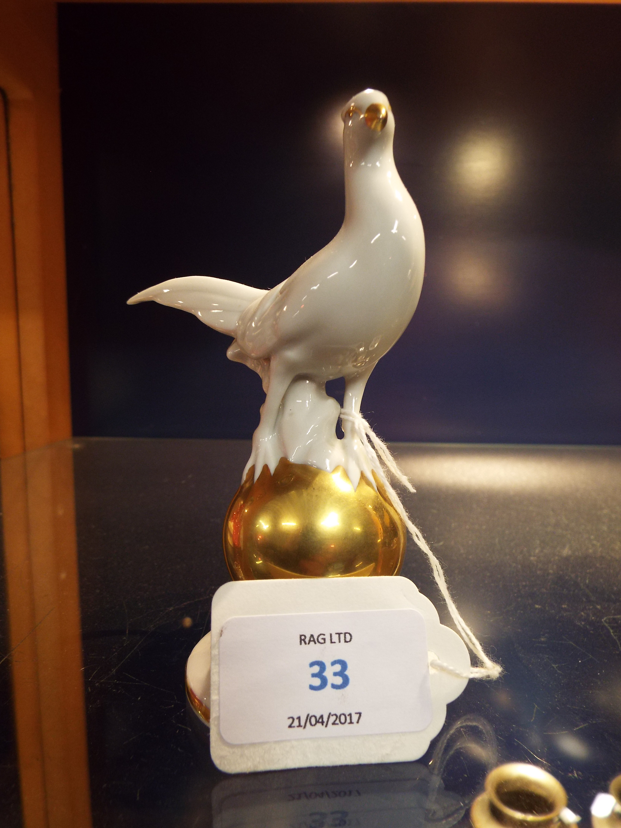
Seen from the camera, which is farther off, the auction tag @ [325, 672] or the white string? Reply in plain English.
Comparing the white string and the auction tag @ [325, 672], the more distant object is the white string.
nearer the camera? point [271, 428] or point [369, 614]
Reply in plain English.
Comparing how far point [271, 428] and point [369, 614] are from the camera, the nearer is point [369, 614].
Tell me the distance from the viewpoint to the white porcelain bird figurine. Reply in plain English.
As far as I can tell, the white porcelain bird figurine is 0.129 m from the camera.
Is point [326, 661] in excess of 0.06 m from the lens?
Yes
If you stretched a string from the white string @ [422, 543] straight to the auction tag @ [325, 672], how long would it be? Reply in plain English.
The actual distance between the white string @ [422, 543] and the auction tag @ [325, 672] is close to 0.036 m.
